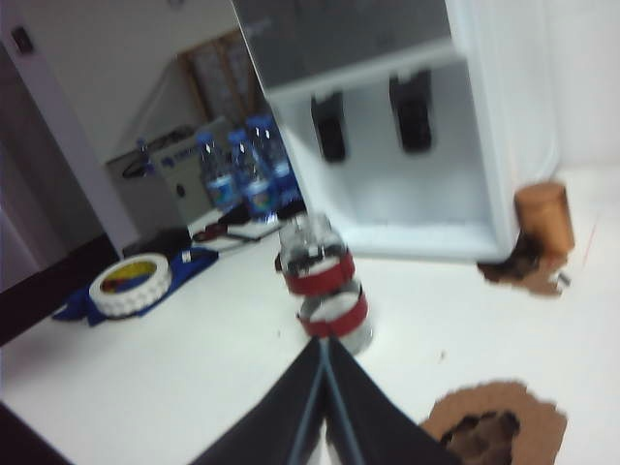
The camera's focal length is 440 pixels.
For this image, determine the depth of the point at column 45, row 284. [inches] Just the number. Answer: 146.1
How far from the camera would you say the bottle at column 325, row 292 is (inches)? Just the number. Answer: 14.7
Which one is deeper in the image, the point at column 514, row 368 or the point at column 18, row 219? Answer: point at column 18, row 219
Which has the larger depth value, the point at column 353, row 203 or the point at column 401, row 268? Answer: point at column 353, row 203
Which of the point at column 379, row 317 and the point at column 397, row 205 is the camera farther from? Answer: point at column 397, row 205
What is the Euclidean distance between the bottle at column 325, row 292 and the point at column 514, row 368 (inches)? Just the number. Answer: 6.1
